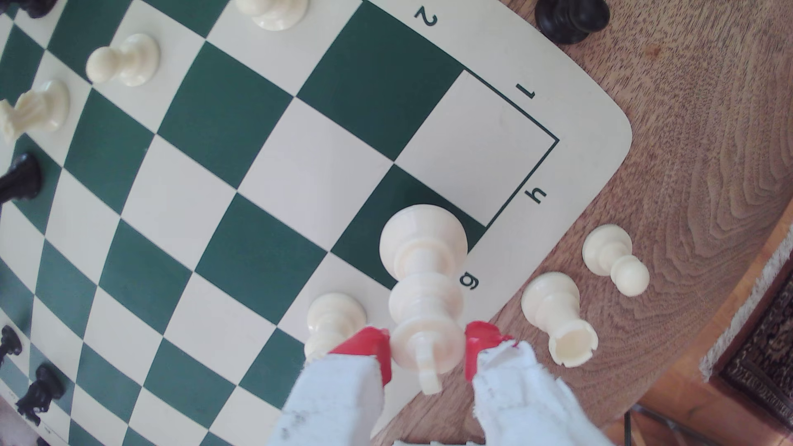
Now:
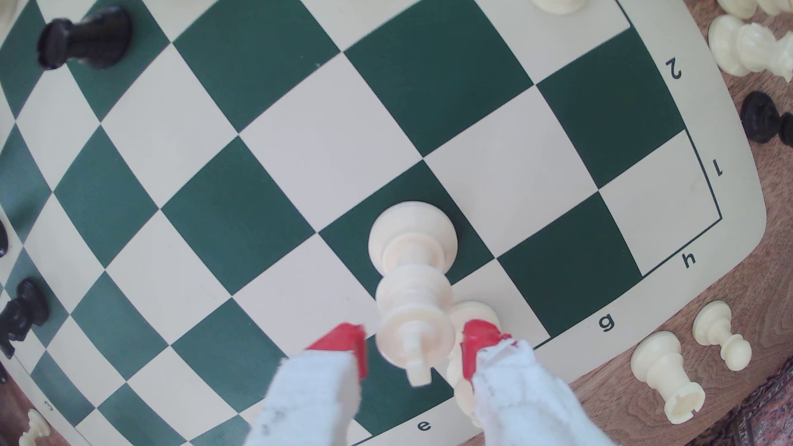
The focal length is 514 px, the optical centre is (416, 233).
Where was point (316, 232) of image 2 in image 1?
[193, 271]
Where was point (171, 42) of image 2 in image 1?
[62, 167]
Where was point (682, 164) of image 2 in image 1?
[478, 104]
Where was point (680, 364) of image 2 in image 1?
[567, 303]
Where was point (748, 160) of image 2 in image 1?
[569, 67]
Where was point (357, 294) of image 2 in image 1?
[240, 311]
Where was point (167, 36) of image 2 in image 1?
[58, 164]
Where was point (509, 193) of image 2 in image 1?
[315, 194]
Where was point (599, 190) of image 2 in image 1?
[395, 162]
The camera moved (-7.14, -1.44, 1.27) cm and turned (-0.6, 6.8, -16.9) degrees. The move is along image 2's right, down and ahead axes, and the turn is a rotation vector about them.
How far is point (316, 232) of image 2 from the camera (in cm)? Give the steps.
In image 1: (193, 271)
Lens distortion: too large to triangulate
Depth by eye ≈ 14.5 cm
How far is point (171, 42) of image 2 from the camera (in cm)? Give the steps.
In image 1: (62, 167)
Lens distortion: too large to triangulate
Depth by eye ≈ 12.2 cm
